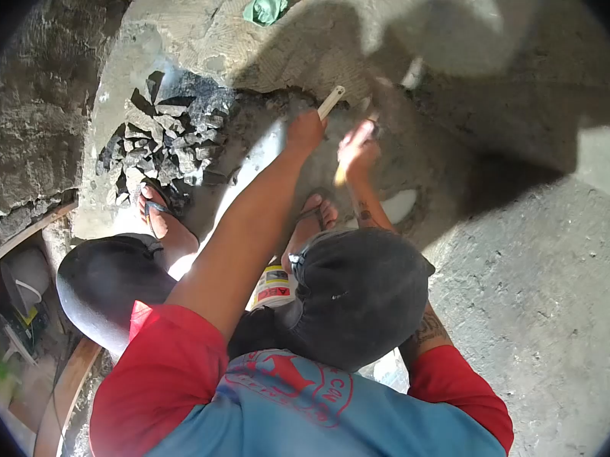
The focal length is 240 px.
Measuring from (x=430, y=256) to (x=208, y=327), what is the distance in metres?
0.832

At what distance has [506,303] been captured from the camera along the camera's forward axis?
1.546 feet

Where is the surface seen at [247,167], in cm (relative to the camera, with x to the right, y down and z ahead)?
(-15.7, -16.8, 61.8)

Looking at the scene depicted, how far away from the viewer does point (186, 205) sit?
601 mm

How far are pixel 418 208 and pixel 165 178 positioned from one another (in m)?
0.797

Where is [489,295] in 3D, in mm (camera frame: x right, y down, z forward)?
(571, 204, 538)

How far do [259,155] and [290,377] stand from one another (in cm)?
54.1

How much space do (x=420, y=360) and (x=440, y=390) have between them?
0.054m

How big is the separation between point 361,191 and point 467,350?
0.632 meters

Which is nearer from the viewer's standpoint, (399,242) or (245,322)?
(399,242)

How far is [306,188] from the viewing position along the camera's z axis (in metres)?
0.659

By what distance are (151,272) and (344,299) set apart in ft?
0.794

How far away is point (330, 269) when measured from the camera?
8.32 inches

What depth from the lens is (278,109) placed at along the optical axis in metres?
0.567

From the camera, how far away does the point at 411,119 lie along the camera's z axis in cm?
59.2

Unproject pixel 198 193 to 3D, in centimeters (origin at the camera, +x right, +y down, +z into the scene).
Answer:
(-30.1, -10.0, 61.1)

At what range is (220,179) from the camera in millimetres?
617

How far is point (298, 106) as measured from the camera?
0.584 meters

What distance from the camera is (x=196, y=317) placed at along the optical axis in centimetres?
16.5
